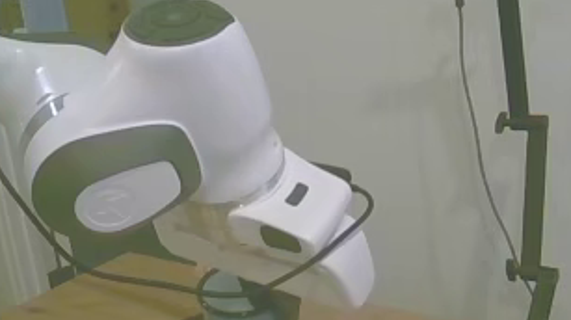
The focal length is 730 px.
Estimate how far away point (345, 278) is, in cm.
54.2
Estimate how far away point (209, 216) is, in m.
0.54
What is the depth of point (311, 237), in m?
0.52
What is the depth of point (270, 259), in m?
0.59
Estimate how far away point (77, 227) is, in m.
0.48
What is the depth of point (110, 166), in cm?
45.6
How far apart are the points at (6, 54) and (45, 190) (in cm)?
12.5
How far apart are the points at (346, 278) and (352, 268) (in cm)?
0.9
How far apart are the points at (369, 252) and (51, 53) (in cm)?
28.3
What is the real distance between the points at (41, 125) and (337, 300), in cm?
26.2
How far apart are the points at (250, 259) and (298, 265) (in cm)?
5.0
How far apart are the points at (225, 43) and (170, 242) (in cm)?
25.1
